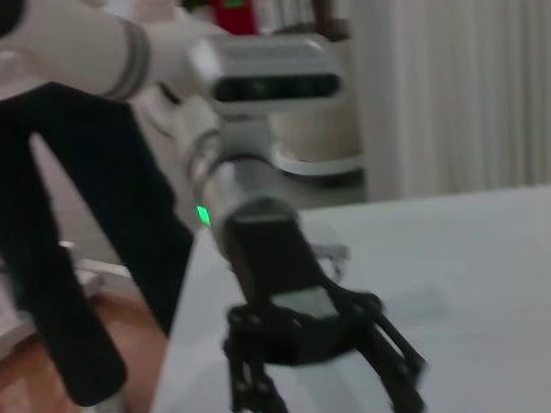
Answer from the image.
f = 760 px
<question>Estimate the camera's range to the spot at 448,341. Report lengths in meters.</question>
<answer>0.577m</answer>
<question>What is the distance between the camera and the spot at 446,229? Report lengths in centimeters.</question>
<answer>72.8cm</answer>
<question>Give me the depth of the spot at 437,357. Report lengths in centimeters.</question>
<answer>56.2cm</answer>
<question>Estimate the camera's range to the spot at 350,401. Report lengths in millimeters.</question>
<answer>533mm</answer>
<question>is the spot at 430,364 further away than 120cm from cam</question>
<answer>no</answer>
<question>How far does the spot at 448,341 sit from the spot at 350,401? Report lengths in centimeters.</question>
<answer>9.7cm</answer>
